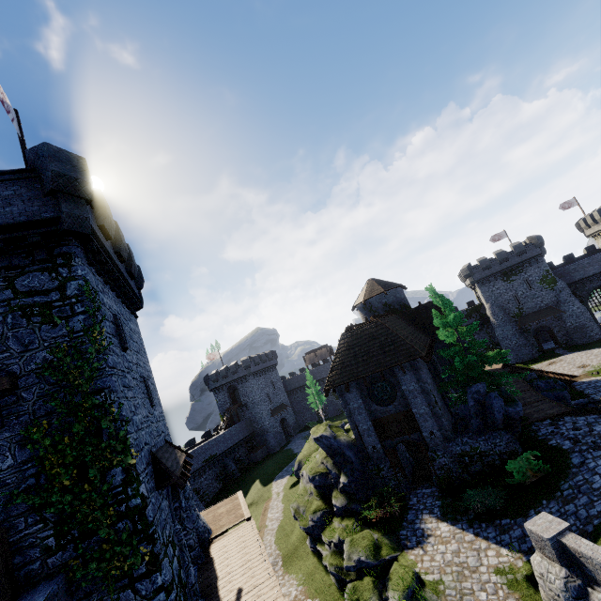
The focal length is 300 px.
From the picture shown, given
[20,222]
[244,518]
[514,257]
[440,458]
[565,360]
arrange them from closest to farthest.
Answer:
[20,222] < [244,518] < [440,458] < [565,360] < [514,257]

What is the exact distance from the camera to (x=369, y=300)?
106 feet

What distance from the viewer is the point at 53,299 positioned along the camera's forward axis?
32.7 feet

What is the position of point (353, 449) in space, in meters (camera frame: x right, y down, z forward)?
(3.64, 10.20, 20.59)

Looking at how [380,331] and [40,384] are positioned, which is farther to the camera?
[380,331]

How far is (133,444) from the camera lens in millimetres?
9789

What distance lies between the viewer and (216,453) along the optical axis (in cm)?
4625

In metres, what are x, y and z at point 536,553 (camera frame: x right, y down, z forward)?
(8.26, 8.85, 10.51)

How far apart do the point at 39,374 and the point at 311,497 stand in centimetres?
1884

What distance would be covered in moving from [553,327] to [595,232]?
1824 centimetres

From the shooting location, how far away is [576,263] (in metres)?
46.9

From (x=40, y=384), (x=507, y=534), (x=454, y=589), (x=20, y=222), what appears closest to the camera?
(x=40, y=384)

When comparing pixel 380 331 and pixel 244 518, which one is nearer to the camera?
pixel 244 518

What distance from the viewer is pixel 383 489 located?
17.6 m

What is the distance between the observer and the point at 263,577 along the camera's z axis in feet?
36.9

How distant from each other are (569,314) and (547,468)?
1650 inches

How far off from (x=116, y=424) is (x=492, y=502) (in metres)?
16.7

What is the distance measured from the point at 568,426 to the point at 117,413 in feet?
69.1

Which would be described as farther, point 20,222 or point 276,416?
point 276,416

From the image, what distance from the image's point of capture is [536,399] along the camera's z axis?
20.4m

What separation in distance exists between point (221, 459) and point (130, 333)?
3922 centimetres

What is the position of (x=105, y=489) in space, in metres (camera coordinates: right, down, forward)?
(-5.69, 5.52, 8.77)

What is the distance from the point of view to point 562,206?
52.2 meters
